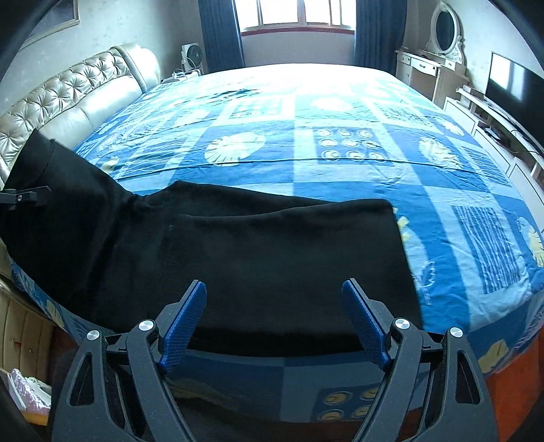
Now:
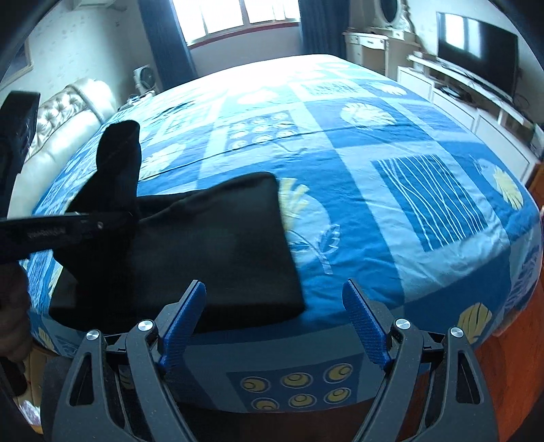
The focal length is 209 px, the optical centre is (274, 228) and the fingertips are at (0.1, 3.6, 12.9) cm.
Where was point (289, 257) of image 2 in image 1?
[413, 287]
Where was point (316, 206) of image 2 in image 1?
[416, 241]
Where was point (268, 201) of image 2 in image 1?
[394, 231]
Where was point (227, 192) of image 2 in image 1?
[360, 214]
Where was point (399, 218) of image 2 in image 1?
[471, 263]
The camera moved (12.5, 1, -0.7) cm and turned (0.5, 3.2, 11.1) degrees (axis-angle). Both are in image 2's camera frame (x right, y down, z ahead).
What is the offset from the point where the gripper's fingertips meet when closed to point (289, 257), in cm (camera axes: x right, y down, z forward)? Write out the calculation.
In image 1: (413, 287)
Lens distortion: too large to triangulate
Estimated depth ≈ 17.9 cm
Right of the camera = (x − centre x) × depth ÷ focal length = (289 − 274) × 17.9 ÷ 209 = 1.3 cm
Down from the camera = (y − centre y) × depth ÷ focal length = (257 − 228) × 17.9 ÷ 209 = 2.5 cm
From the fingertips = (right, down, depth) − fingertips = (1.3, 2.5, 17.9) − (0.1, 3.6, 12.9) = (1.2, -1.1, 5.0) cm
Would the fingertips close on that exact spot? no
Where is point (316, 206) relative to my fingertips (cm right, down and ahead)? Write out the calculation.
In image 1: (416, 241)
Lens distortion: too large to triangulate
Estimated depth ≈ 24.4 cm
Right of the camera = (x − centre x) × depth ÷ focal length = (316 − 274) × 24.4 ÷ 209 = 4.9 cm
Down from the camera = (y − centre y) × depth ÷ focal length = (206 − 228) × 24.4 ÷ 209 = -2.6 cm
From the fingertips = (right, down, depth) − fingertips = (4.9, -2.6, 24.4) − (0.1, 3.6, 12.9) = (4.8, -6.2, 11.5) cm
Would the fingertips close on that exact spot? no
